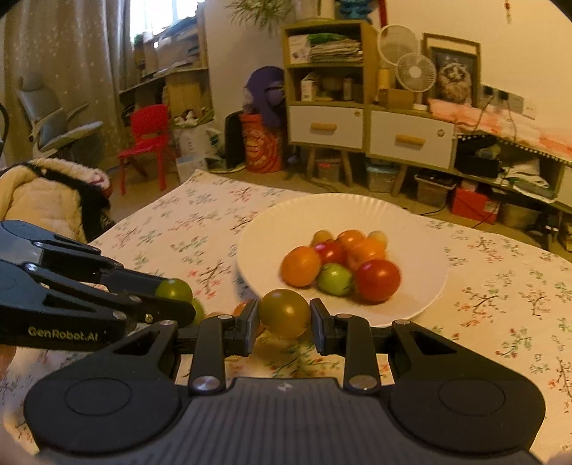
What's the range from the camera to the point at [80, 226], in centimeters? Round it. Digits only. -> 47
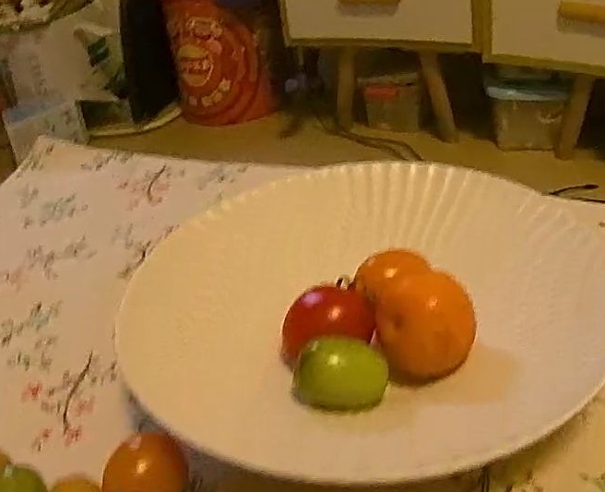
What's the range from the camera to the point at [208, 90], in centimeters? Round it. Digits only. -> 148
